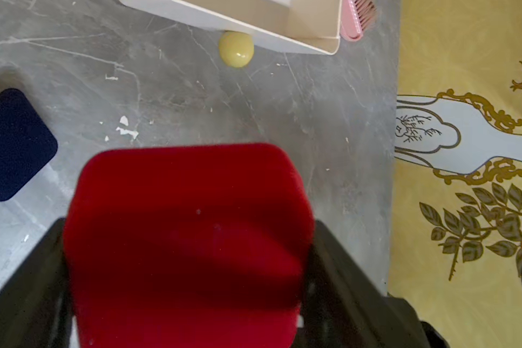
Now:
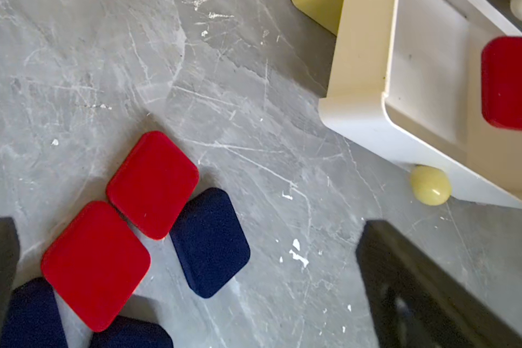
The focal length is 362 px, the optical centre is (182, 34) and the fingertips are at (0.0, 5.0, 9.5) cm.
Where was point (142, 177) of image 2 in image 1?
out of view
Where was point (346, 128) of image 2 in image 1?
[142, 5]
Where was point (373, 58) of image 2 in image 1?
out of view
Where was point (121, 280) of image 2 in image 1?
out of view
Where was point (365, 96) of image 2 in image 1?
out of view
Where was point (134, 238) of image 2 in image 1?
out of view
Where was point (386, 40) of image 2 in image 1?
out of view
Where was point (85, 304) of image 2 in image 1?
out of view
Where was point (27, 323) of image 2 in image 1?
out of view
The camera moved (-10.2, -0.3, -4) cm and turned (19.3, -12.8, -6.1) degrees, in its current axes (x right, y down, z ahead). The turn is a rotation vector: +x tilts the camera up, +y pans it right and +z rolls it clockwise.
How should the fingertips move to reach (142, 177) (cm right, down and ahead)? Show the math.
Same point in image 1: out of view, so can't triangulate
Depth ~ 26.4 cm
Right of the camera ~ -2.9 cm
Down from the camera ~ 9.8 cm
From the fingertips = (right, down, depth) - fingertips = (-2.9, 9.8, 26.4) - (0.0, 5.0, 9.5) = (-2.9, 4.8, 16.9) cm
Between the fingers? no
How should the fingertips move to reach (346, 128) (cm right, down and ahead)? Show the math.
Same point in image 1: (142, 5)
Lens distortion: small
With the camera's turn undone = (142, 5) rotated by (-19.3, 12.8, 6.1) degrees = (221, 130)
Disparity in x = 221 - 346 = -125 px
Pixels from centre = 221 - 182 = 39 px
Depth = (focal length * move right - pixels from centre * move ahead) / disparity = (362 * (-10.2) - 39 * (-4)) / (-125) = (-3692.4 - (-156)) / (-125) = -3536.4 / (-125) = 28.3 cm
Right of the camera ~ 12.8 cm
Down from the camera ~ 6.8 cm
From the fingertips = (right, down, depth) - fingertips = (12.8, 6.8, 28.3) - (0.0, 5.0, 9.5) = (12.8, 1.8, 18.8) cm
Between the fingers? no
